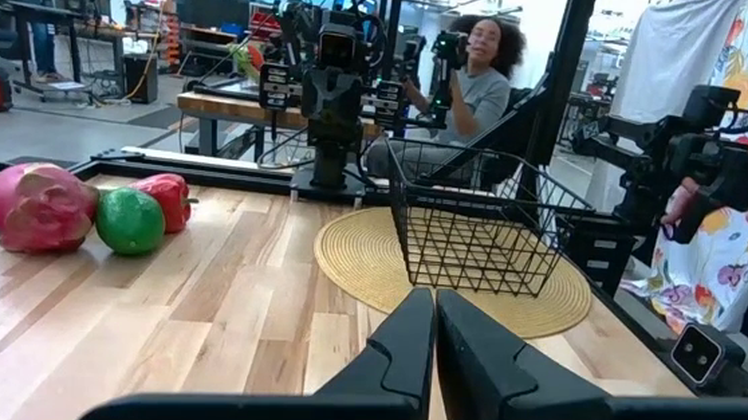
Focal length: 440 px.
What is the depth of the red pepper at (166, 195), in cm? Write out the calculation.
Physical size ≈ 6.6 cm
Edges: (152, 176), (186, 221)
Size in pixels = √((186 − 152)² + (221 − 176)²) = 56 px
Depth = focal length × physical size / size in pixels = 440 × 6.6 / 56 = 51.9 cm
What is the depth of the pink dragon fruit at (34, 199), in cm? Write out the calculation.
Physical size ≈ 8.6 cm
Edges: (34, 164), (34, 251)
Size in pixels = 251 − 164 = 87 px
Depth = focal length × physical size / size in pixels = 440 × 8.6 / 87 = 43.5 cm
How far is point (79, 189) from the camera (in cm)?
44.2
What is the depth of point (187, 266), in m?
0.474
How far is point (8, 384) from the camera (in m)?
0.293
